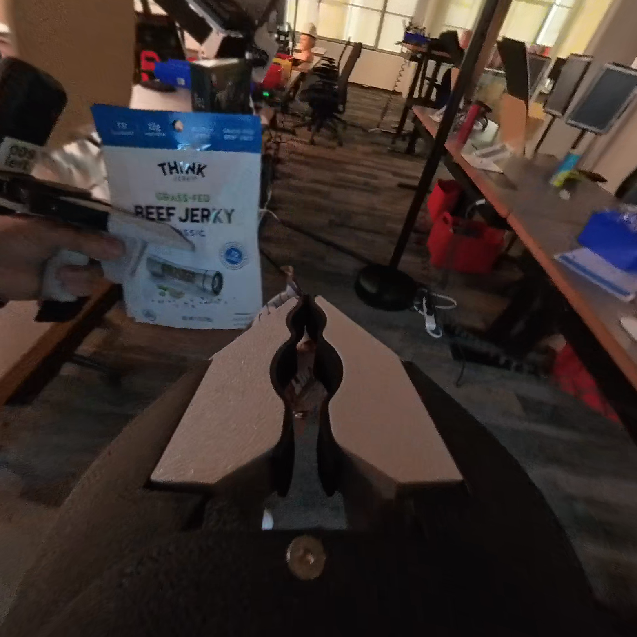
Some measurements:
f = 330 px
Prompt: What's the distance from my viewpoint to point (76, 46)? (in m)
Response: 0.53

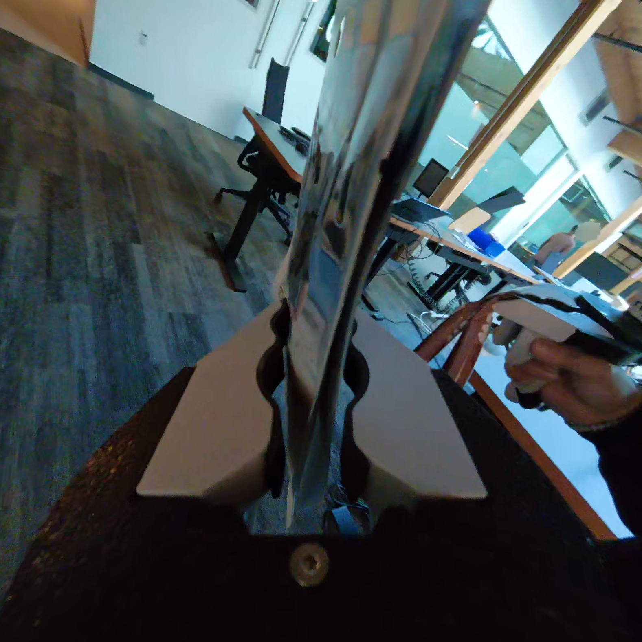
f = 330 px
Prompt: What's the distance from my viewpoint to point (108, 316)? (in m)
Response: 1.32

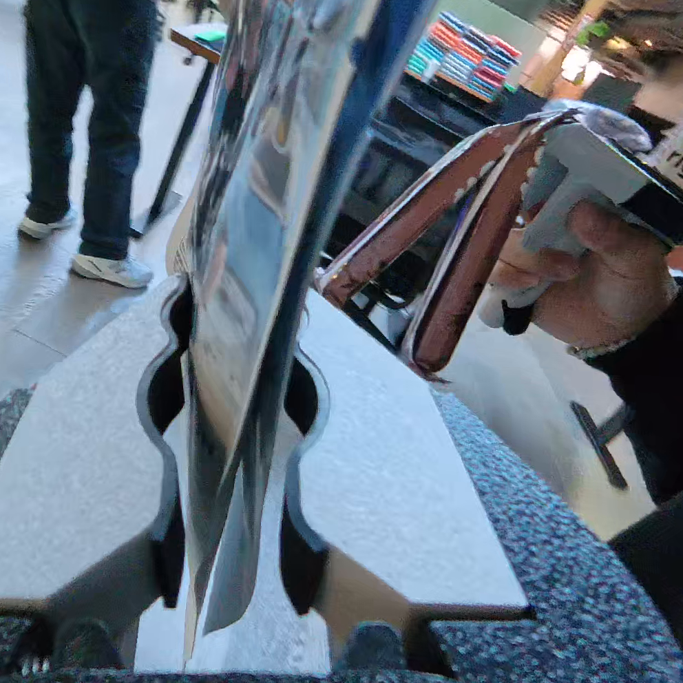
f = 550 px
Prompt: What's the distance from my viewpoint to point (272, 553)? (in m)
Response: 1.37

